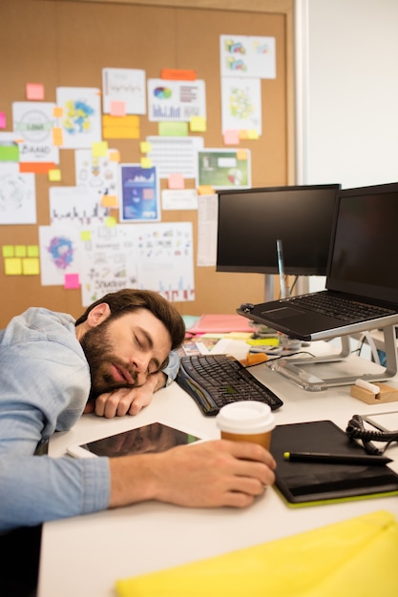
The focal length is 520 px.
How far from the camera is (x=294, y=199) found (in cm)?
189

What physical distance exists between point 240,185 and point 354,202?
1533 mm

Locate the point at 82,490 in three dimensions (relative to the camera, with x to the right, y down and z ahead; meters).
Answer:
(-0.17, 0.28, 0.75)

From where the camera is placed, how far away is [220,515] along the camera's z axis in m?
0.74

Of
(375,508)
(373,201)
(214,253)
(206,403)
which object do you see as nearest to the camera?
(375,508)

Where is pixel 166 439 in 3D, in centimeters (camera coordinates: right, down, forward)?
(-6, 27, 100)

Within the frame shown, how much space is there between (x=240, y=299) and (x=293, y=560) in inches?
98.7

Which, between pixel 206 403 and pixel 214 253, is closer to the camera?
pixel 206 403

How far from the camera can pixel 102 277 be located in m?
2.92

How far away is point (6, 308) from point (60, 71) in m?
1.33

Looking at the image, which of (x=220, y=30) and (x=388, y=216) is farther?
(x=220, y=30)

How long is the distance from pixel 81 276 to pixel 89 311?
149cm

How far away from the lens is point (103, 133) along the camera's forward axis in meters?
2.86

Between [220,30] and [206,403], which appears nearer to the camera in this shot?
[206,403]

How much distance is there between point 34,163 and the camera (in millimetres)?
2811

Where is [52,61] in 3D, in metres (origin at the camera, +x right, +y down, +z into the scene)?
(-0.79, -1.28, 2.78)

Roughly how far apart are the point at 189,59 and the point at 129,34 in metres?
0.35

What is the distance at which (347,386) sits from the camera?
134 cm

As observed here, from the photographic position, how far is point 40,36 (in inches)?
109

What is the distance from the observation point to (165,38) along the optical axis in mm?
2871

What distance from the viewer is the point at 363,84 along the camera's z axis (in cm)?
306

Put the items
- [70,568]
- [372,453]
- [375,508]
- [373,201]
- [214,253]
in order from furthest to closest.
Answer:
[214,253]
[373,201]
[372,453]
[375,508]
[70,568]

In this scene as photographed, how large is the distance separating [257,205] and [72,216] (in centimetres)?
128
